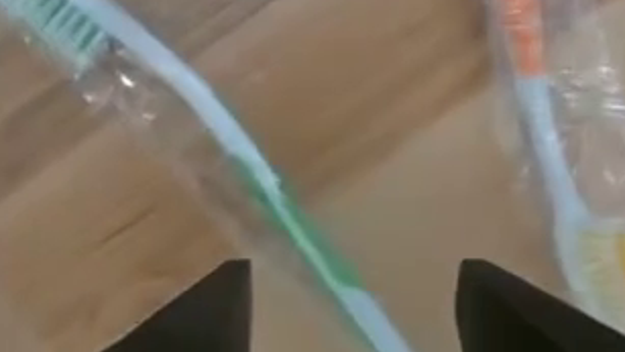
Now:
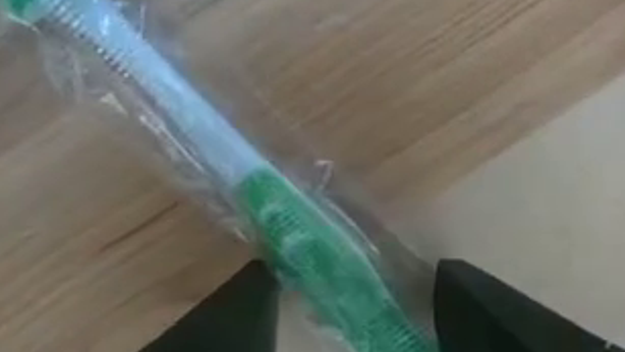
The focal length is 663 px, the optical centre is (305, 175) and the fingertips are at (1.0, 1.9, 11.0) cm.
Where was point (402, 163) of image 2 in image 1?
[311, 173]
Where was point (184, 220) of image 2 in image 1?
[164, 215]
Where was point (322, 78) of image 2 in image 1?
[254, 114]
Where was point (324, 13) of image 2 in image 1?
[250, 72]
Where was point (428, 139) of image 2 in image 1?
[327, 156]
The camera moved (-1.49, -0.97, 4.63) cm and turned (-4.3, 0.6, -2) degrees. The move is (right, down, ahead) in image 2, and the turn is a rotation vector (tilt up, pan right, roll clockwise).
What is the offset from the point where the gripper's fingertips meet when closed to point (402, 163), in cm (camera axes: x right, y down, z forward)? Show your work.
In image 1: (311, 173)
Lens distortion: small
Without the rotation = (311, 173) rotated by (4.3, -0.6, 2) degrees = (305, 123)
Disparity in x = 305 - 402 = -97 px
Pixels from centre = 305 - 305 = 0 px
Depth = (focal length · move right - pixels from centre · move ahead) / disparity = (663 · (-1.49) - 0 · 4.63) / (-97) = (-987.87 - 0) / (-97) = -987.87 / (-97) = 10.2 cm
Right of the camera = (x - centre x) · depth / focal length = (402 - 305) · 10.2 / 663 = 1.5 cm
Down from the camera = (y - centre y) · depth / focal length = (163 - 175) · 10.2 / 663 = -0.2 cm
Offset = (right, down, depth) - fingertips = (1.5, -0.2, 10.2) - (1.0, 1.9, 11.0) = (0.5, -2.1, -0.8) cm
If I closed now, would that point be between the fingertips? no
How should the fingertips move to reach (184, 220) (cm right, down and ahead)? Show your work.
In image 1: (164, 215)
Lens distortion: small
Without the rotation = (164, 215) rotated by (4.3, -0.6, 2) degrees = (156, 160)
Disparity in y = 160 - 220 = -60 px
Pixels from centre = 160 - 175 = -15 px
Depth = (focal length · move down - pixels from centre · move ahead) / disparity = (663 · (-0.97) - (-15) · 4.63) / (-60) = (-643.11 - (-69.45)) / (-60) = -573.66 / (-60) = 9.6 cm
Right of the camera = (x - centre x) · depth / focal length = (184 - 305) · 9.6 / 663 = -1.8 cm
Down from the camera = (y - centre y) · depth / focal length = (220 - 175) · 9.6 / 663 = 0.7 cm
Offset = (right, down, depth) - fingertips = (-1.8, 0.7, 9.6) - (1.0, 1.9, 11.0) = (-2.8, -1.2, -1.4) cm
If I closed now, would that point be between the fingertips? maybe
